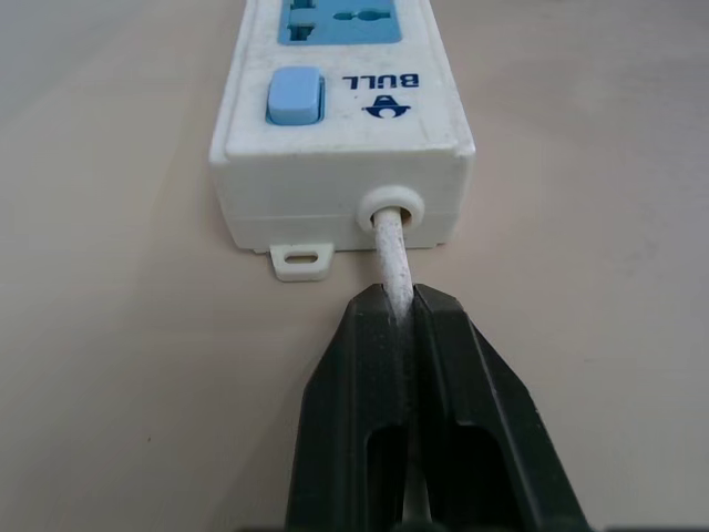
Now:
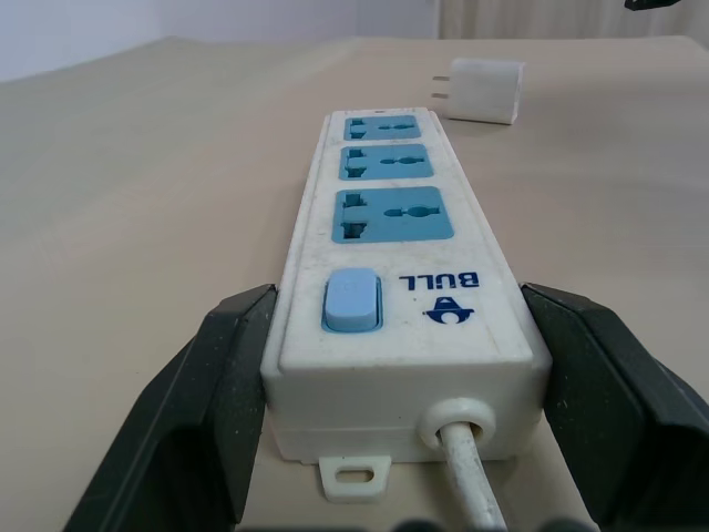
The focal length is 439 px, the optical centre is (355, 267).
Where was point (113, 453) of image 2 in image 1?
on the gripper
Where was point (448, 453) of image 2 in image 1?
on the gripper
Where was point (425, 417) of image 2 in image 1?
moved
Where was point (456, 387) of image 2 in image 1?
moved
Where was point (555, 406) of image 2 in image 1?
on the gripper
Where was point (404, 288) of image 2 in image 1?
moved
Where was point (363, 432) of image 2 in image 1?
moved
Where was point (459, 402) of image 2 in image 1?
moved
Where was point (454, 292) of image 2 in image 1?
moved
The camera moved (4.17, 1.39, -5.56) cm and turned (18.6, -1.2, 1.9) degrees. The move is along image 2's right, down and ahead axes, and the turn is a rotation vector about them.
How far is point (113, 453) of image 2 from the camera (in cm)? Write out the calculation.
Match in image 1: it moves with the camera, so can't triangulate
Depth ≈ 6.0 cm
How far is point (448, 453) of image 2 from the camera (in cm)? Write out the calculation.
Match in image 1: it moves with the camera, so can't triangulate
Depth ≈ 8.6 cm
